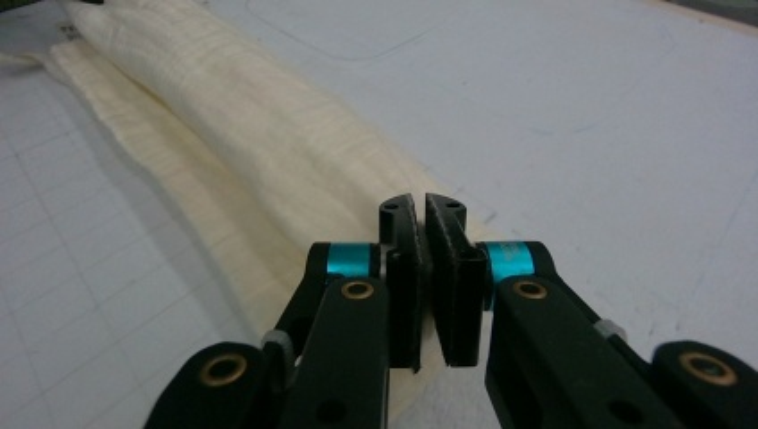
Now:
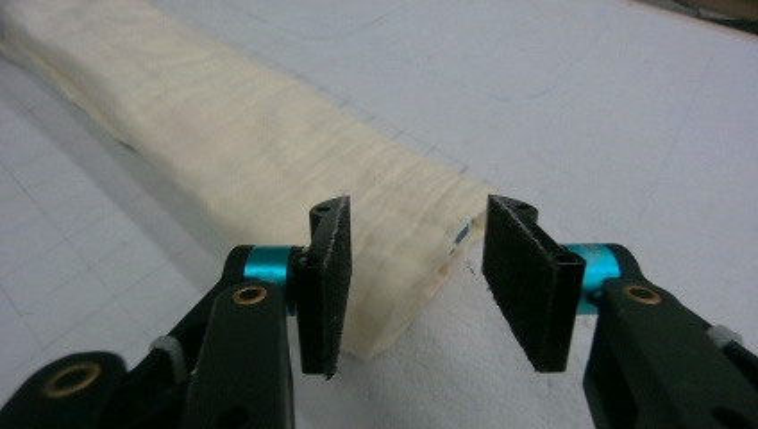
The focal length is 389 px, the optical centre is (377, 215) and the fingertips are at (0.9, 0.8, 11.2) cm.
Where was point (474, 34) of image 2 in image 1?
[518, 57]
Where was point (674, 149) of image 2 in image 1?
[745, 202]
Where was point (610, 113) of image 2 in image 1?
[668, 154]
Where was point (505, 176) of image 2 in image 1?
[537, 226]
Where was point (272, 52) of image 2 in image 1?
[303, 74]
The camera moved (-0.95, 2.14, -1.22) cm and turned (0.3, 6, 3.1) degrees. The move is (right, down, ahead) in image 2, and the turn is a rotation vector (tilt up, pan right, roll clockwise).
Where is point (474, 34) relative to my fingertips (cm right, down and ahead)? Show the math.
Same point in image 1: (518, 57)
Lens distortion: small
Without the rotation = (518, 57) rotated by (-0.3, -6, -3.1) degrees = (465, 58)
Shift in y = 58 - 34 = 24 px
Pixels from centre = 58 - 215 = -157 px
Depth = (focal length * move down - pixels from centre * move ahead) / shift = (389 * 2.14 - (-157) * (-1.22)) / 24 = (832.46 - 191.54) / 24 = 640.92 / 24 = 26.7 cm
Right of the camera = (x - centre x) * depth / focal length = (474 - 377) * 26.7 / 389 = 6.7 cm
Down from the camera = (y - centre y) * depth / focal length = (34 - 215) * 26.7 / 389 = -12.4 cm
From the fingertips = (right, down, depth) - fingertips = (6.7, -12.4, 26.7) - (0.9, 0.8, 11.2) = (5.8, -13.2, 15.5) cm
Is that point where the fingertips would close? no
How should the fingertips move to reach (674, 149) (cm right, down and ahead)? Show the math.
Same point in image 1: (745, 202)
Lens distortion: small
Without the rotation = (745, 202) rotated by (-0.3, -6, -3.1) degrees = (673, 188)
Shift in y = 188 - 149 = 39 px
Pixels from centre = 188 - 215 = -27 px
Depth = (focal length * move down - pixels from centre * move ahead) / shift = (389 * 2.14 - (-27) * (-1.22)) / 39 = (832.46 - 32.94) / 39 = 799.52 / 39 = 20.5 cm
Right of the camera = (x - centre x) * depth / focal length = (674 - 377) * 20.5 / 389 = 15.7 cm
Down from the camera = (y - centre y) * depth / focal length = (149 - 215) * 20.5 / 389 = -3.5 cm
From the fingertips = (right, down, depth) - fingertips = (15.7, -3.5, 20.5) - (0.9, 0.8, 11.2) = (14.8, -4.3, 9.3) cm
Is that point where the fingertips would close? no
